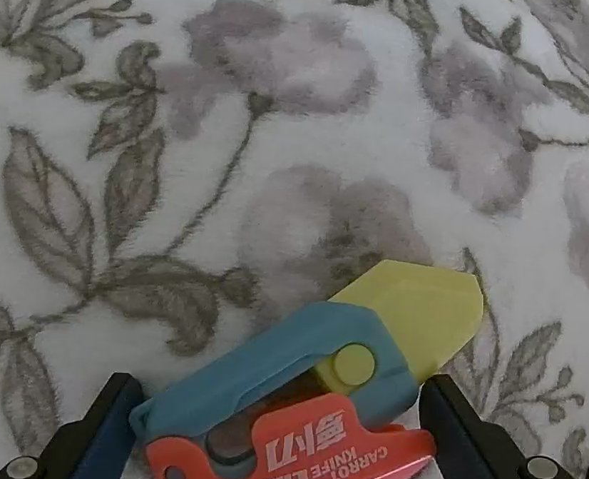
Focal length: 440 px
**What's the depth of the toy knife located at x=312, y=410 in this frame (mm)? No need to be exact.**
About 102 mm.

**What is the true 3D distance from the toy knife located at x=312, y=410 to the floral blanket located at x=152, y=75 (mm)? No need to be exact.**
About 114 mm.

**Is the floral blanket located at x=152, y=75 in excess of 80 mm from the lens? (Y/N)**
Y.

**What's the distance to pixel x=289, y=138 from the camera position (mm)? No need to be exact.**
About 137 mm.

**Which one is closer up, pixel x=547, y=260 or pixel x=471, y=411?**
Pixel x=471, y=411.

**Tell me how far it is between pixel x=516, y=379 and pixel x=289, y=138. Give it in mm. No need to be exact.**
About 114 mm.

